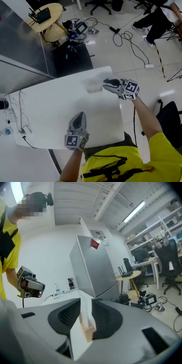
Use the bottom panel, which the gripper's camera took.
1. What depth does the camera see the point at (124, 295) at in mm?
432 mm
2. Which is closest to the camera between the point at (47, 270) and the point at (77, 257)?
the point at (77, 257)
3. What's the distance from my viewpoint to the point at (94, 294) in mm?
601 mm
4. How far is the point at (124, 295) away from the point at (62, 284) in mm?
1083 mm
5. If I drew a straight line from the point at (77, 257) to the point at (52, 254), how long would it be in mm?
783 mm
6. How far is the point at (90, 244) from where the picture was taken in mm?
714 mm
7. Estimate, in the real 3D scene, the distance from the point at (47, 270) to the point at (90, 244). Report lengths in mm.
1023 mm
